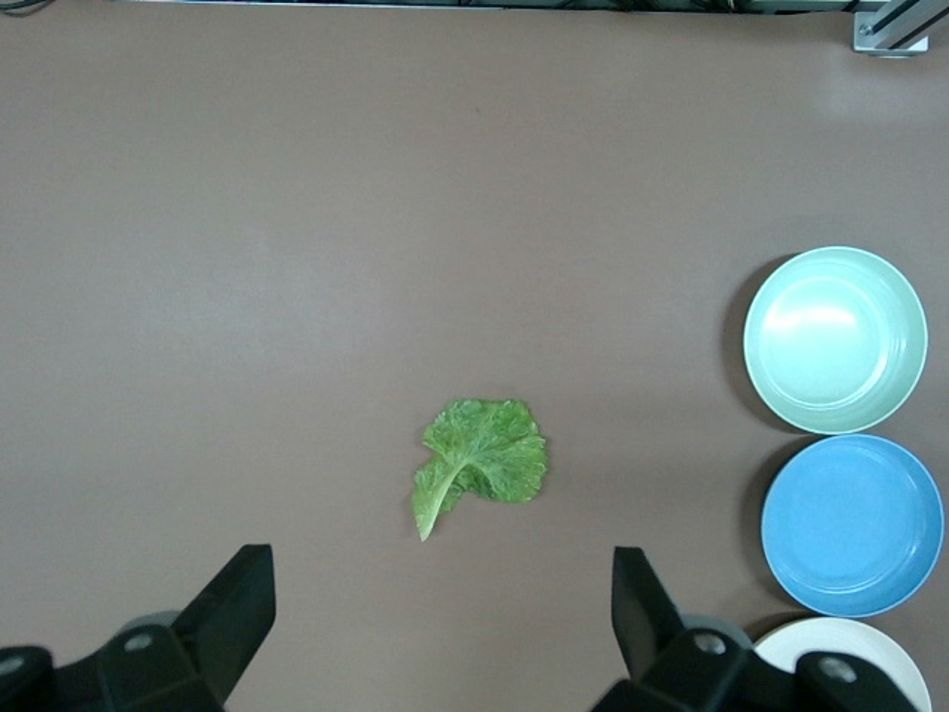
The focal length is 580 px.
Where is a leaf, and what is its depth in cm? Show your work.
Pixel: (485, 444)
Edge pixels: (416, 480), (539, 432)
Span in pixels = √((539 − 416)² + (480 − 432)²) = 132 px
True span ≈ 14.1 cm
Depth = focal length × true span ÷ span in pixels = 580 × 14.1 ÷ 132 = 62.0 cm
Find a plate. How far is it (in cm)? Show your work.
Pixel: (835, 325)
Edge pixels: (836, 246), (836, 433)
Span in pixels = 433 − 246 = 187 px
True span ≈ 19.8 cm
Depth = focal length × true span ÷ span in pixels = 580 × 19.8 ÷ 187 = 61.4 cm
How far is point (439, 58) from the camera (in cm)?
60.9
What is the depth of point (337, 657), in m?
0.623
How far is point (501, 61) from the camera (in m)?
0.611
